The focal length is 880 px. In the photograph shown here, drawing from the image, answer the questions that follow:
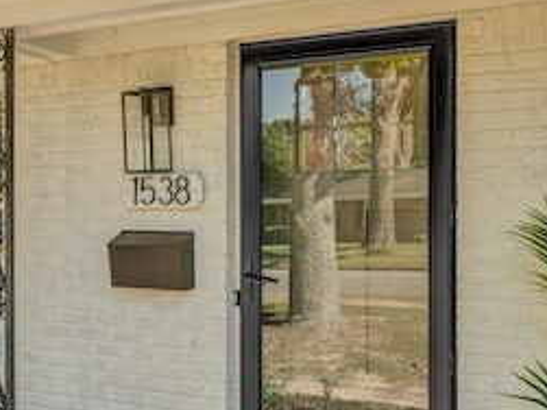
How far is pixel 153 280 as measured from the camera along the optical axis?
3994 mm

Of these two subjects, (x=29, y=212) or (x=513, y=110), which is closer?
(x=513, y=110)

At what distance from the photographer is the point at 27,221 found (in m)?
4.51

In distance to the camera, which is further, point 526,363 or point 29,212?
point 29,212

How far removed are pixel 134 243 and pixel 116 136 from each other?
0.57 meters

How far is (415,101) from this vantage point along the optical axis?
12.0ft

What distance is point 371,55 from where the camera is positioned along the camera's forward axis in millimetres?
3741

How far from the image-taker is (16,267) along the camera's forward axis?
454cm

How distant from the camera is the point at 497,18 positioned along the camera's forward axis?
11.4ft

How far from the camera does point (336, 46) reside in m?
3.79

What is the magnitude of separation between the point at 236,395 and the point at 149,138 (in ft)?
4.18

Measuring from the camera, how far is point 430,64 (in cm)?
362

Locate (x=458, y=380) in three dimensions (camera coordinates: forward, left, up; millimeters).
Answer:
(3456, -734, -698)

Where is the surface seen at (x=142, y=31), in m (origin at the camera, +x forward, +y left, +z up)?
(4.17, 0.62, 0.81)

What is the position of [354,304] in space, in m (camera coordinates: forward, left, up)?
(3.77, -0.35, -0.43)

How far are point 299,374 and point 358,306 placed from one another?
0.43 metres

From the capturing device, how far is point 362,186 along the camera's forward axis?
3.75 m

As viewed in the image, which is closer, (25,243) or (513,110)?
(513,110)

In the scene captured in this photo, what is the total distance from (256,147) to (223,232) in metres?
0.41

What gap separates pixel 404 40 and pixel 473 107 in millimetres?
418

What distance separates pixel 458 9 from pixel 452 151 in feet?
1.81
